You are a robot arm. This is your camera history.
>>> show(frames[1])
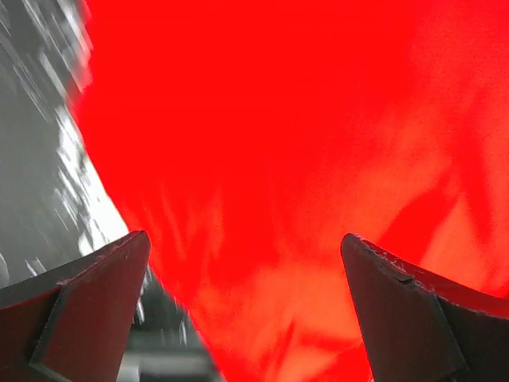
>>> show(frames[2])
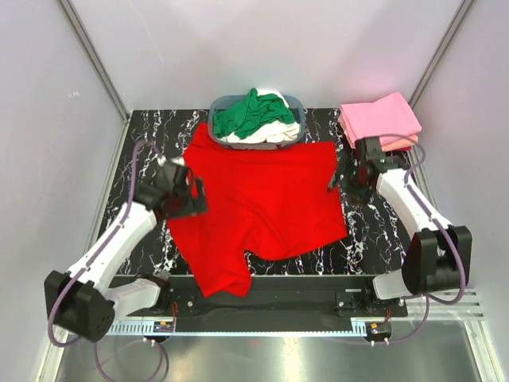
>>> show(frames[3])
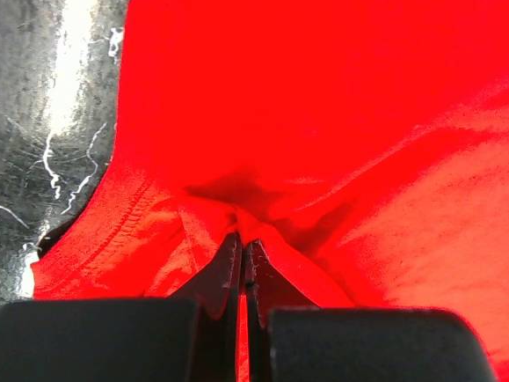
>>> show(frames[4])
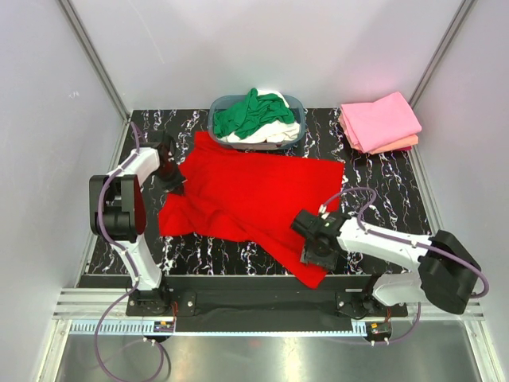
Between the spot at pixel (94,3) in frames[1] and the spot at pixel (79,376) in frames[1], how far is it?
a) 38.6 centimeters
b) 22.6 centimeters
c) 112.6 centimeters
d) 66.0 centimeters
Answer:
b
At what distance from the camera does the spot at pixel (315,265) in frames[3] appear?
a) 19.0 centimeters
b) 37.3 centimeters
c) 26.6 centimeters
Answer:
a
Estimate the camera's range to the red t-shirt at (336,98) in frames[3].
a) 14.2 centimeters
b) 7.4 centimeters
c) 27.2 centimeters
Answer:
a
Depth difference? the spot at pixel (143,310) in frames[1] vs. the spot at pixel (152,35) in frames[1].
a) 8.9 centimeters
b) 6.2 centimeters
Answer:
b
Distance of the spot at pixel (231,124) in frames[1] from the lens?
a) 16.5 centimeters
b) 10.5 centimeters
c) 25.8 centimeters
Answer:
c
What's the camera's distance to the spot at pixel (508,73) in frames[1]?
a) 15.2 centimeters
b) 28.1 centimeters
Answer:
b
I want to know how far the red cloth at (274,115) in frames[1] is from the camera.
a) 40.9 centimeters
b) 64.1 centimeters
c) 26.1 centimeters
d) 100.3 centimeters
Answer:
c
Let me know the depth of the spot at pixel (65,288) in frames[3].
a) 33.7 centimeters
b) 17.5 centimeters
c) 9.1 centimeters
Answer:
b
